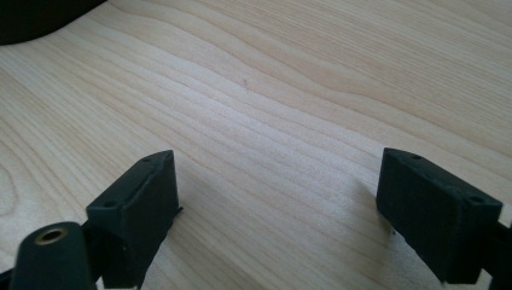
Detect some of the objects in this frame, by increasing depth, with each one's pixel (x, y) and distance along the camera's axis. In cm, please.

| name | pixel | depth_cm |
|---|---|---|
| black object | [126, 226] | 6.6 |
| black object | [452, 225] | 6.8 |

